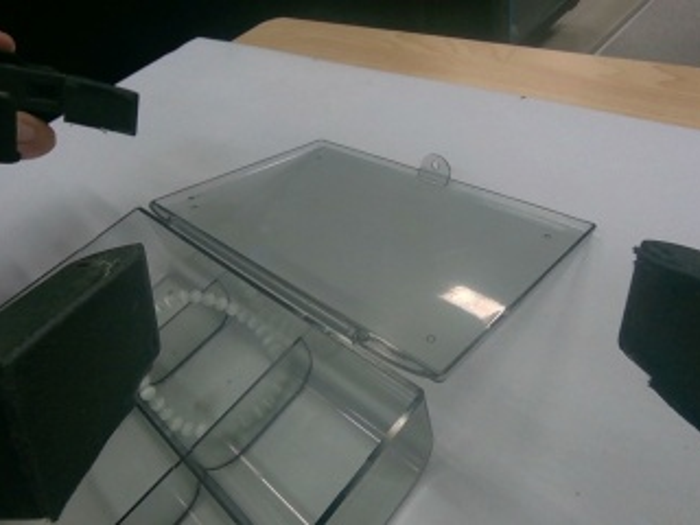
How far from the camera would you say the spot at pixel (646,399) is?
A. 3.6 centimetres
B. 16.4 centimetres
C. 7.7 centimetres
B. 16.4 centimetres

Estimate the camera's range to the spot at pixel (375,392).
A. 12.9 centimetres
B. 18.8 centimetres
B. 18.8 centimetres

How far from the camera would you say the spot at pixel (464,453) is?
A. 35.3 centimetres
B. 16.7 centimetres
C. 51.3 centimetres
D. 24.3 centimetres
B. 16.7 centimetres

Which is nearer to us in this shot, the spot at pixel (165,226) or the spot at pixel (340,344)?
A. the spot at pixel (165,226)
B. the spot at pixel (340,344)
B. the spot at pixel (340,344)

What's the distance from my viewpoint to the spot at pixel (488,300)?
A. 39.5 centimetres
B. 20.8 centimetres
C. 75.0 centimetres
B. 20.8 centimetres

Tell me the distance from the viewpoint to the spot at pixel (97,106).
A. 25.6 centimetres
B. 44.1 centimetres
A. 25.6 centimetres

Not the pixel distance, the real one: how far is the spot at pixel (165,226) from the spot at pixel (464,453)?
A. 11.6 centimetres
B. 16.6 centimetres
B. 16.6 centimetres

